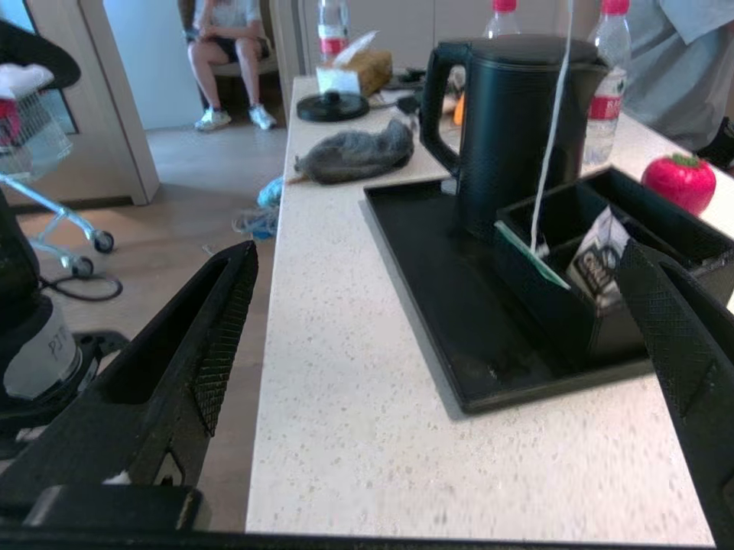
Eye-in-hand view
**Question:** What's the z-distance of pixel (6, 284) from the camera in metres? Return JSON.
**Answer:** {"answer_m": 0.399}

**Question:** Which has more distance from the camera: pixel (438, 490) or pixel (682, 383)? Return JSON.
**Answer:** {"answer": "pixel (438, 490)"}

**Question:** Work out whether pixel (508, 279) or pixel (595, 331) is the more distant one. Return JSON.
**Answer:** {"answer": "pixel (508, 279)"}

**Question:** Pixel (578, 523) and pixel (719, 122): which of them is farther from the lens? Return JSON.
**Answer:** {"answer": "pixel (719, 122)"}

